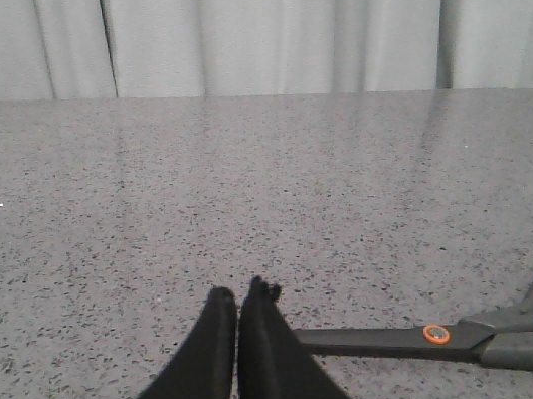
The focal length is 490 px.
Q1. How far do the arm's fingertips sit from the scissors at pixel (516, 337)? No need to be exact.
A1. I'd put it at 0.16 meters.

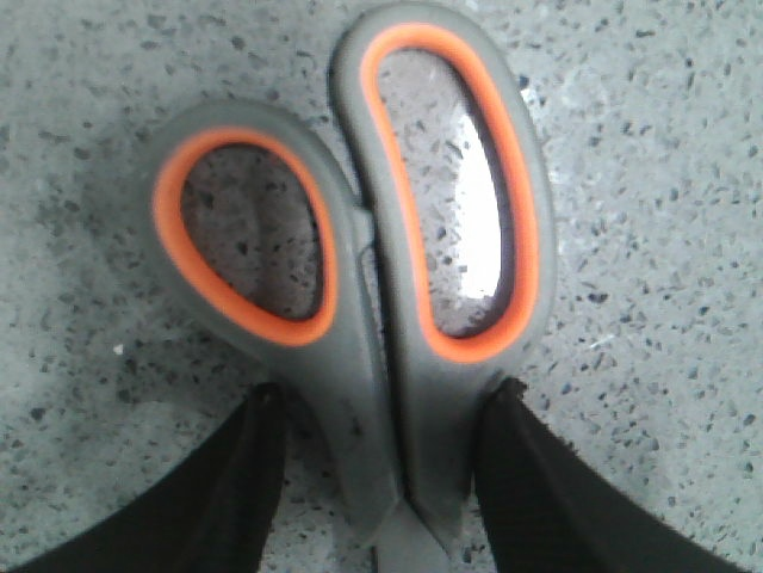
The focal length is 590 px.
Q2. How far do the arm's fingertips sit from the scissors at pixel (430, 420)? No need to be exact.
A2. I'd put it at 0.01 meters.

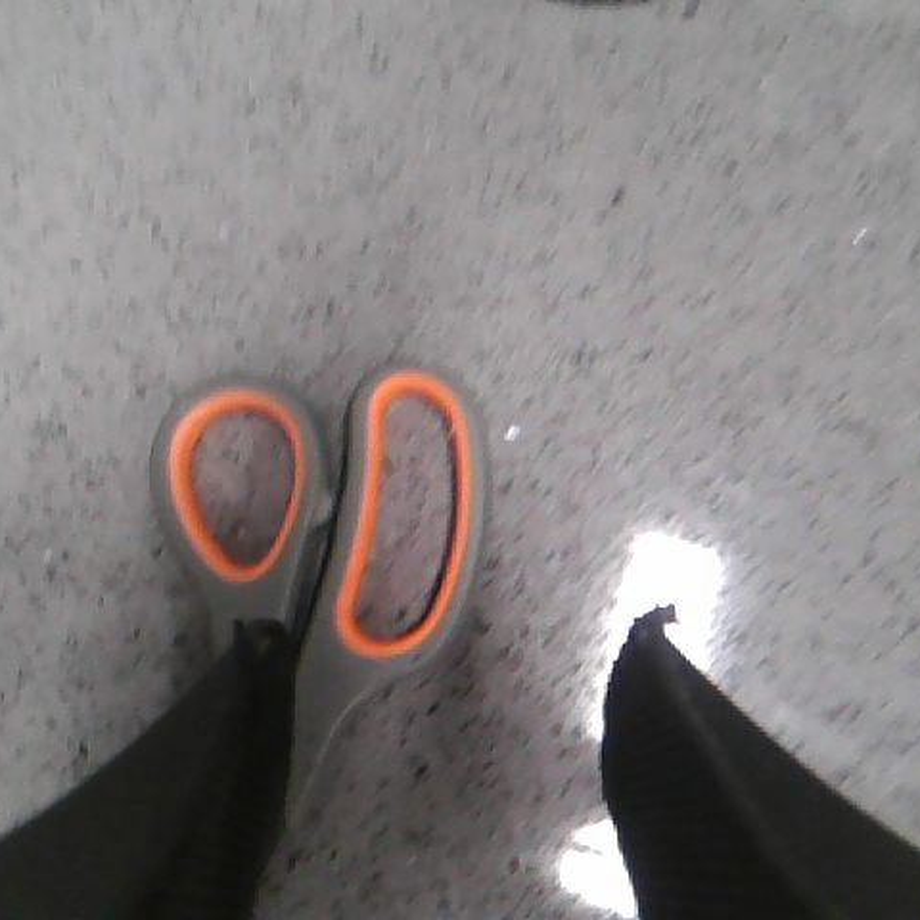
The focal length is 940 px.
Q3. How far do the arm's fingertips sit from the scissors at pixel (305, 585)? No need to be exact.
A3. I'd put it at 0.10 meters.

